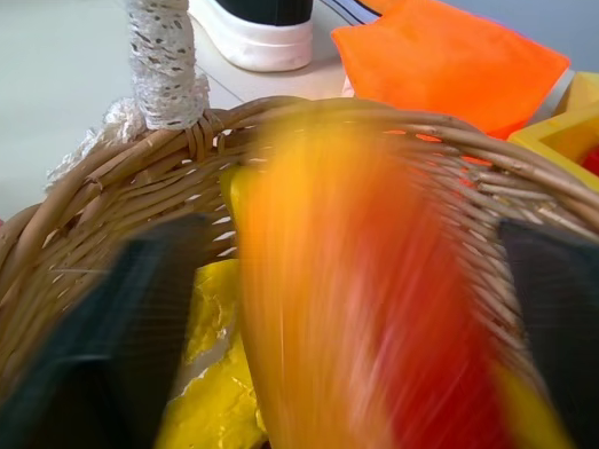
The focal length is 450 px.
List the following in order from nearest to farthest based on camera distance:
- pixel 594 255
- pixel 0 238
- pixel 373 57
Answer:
pixel 594 255 < pixel 0 238 < pixel 373 57

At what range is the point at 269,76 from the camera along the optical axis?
417 millimetres

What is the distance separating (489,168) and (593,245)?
0.350 ft

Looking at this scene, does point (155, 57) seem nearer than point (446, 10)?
Yes

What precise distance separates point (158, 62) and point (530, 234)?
0.11 metres

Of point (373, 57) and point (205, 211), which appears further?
point (373, 57)

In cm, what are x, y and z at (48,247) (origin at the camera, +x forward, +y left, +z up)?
(12.2, 6.7, -0.6)

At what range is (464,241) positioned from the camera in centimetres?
18.7

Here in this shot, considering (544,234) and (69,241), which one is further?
(69,241)

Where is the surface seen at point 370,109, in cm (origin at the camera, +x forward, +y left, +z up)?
(16.8, -2.7, 4.3)

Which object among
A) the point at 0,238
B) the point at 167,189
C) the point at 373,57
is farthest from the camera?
the point at 373,57

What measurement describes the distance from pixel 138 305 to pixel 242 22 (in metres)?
0.37

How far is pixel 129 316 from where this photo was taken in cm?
6.5

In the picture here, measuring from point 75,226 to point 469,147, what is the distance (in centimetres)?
13.8

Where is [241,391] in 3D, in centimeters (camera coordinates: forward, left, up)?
(14.0, 1.8, -5.1)

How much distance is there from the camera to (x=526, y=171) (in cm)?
15.9

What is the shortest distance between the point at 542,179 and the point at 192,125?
0.12 metres

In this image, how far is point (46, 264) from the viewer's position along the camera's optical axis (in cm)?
12.1

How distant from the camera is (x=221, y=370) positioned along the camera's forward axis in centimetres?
14.1

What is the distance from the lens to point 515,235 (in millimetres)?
89

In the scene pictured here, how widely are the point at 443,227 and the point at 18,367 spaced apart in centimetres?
10.9

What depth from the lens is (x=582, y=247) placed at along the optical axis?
75mm

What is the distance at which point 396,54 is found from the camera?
35.5 centimetres
